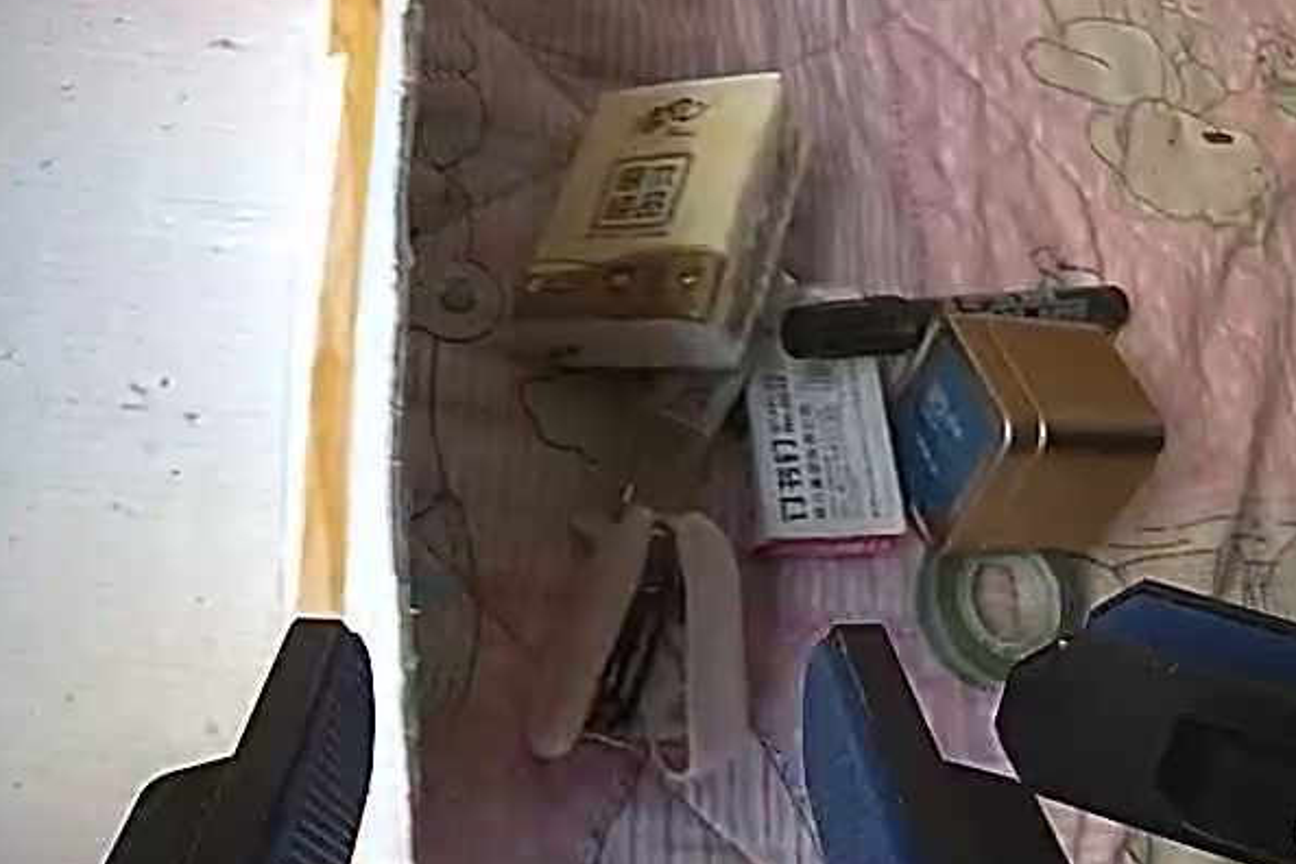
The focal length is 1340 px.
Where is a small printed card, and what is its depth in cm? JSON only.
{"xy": [823, 481], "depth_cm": 32.5}
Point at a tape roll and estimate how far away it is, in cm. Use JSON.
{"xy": [991, 601], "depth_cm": 34.5}
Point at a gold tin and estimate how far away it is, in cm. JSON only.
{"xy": [1024, 426], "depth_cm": 30.1}
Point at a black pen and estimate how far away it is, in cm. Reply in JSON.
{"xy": [948, 321], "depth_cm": 32.7}
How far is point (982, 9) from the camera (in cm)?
43.7
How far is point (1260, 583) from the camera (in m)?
0.38
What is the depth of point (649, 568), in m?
0.29
